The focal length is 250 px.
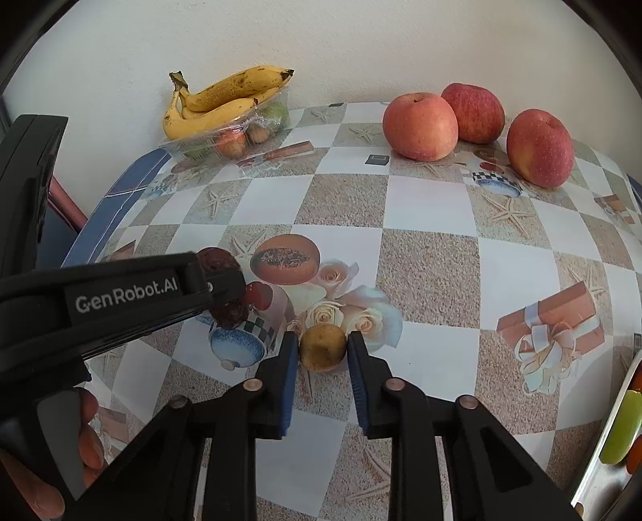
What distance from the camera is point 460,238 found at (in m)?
0.14

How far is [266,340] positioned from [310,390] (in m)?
0.04

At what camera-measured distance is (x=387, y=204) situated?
17.2 centimetres

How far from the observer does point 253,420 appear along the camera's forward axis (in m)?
0.07

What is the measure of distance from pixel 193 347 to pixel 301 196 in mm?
146

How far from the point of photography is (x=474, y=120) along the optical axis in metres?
0.17

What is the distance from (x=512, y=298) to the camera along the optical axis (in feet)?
0.38

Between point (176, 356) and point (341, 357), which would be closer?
point (341, 357)

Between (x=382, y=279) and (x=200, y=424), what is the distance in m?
0.12

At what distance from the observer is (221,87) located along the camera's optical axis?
0.23 metres

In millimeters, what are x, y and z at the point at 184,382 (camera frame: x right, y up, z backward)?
(-94, -75, -141)

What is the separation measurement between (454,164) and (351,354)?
196mm

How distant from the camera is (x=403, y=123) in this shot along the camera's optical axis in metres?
0.17

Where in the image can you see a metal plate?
(602,441)

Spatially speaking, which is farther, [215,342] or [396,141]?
[396,141]

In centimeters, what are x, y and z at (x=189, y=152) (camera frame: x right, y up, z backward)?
(-19.0, 18.0, -29.2)

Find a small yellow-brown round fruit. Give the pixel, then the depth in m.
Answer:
(323,348), 0.114 m

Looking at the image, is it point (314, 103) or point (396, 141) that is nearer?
point (396, 141)

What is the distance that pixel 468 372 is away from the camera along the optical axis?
10.8 cm
